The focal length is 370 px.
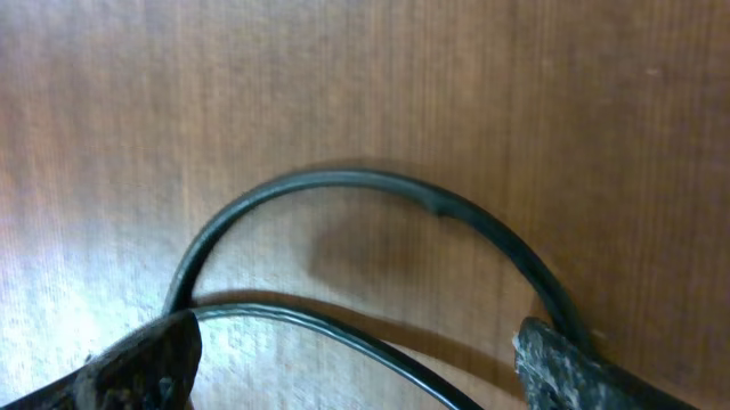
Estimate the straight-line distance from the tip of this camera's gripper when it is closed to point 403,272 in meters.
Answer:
0.024

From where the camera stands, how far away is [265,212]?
4.78 inches

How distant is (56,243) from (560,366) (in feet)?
0.598

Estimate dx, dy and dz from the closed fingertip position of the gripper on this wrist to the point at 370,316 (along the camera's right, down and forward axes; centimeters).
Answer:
(0.3, 0.0, 2.0)

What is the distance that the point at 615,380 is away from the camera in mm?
63

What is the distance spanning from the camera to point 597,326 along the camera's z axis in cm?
9.7

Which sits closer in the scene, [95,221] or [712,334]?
[712,334]

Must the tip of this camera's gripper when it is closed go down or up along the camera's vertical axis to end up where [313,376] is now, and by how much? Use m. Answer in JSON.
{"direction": "down", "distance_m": 0.023}

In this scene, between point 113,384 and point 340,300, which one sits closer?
point 113,384

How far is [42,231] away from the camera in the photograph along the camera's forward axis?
15.1 centimetres

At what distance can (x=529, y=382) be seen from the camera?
3.52 inches

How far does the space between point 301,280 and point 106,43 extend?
111mm

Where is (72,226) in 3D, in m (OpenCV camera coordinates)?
(-0.116, 0.009, 0.146)

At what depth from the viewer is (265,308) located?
123mm

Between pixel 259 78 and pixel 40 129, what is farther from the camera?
pixel 40 129

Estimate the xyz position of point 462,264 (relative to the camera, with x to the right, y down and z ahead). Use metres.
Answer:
(0.029, 0.018, 0.105)

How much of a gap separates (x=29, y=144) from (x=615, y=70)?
205 mm

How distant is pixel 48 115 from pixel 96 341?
9.2 cm

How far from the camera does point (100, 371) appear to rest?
64 millimetres

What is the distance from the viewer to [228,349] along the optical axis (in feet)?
0.429

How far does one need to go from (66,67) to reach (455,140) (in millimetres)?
147

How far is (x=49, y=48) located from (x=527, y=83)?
17.1 centimetres

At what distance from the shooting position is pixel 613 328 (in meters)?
0.096

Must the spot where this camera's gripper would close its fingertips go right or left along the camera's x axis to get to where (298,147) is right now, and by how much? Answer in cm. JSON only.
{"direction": "left", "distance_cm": 2.0}

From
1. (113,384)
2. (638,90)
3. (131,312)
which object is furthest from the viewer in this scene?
(131,312)

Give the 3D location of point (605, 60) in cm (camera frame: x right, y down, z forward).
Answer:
(6.0, -3.5, 9.1)

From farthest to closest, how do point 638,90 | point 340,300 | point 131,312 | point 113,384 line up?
point 131,312, point 340,300, point 638,90, point 113,384
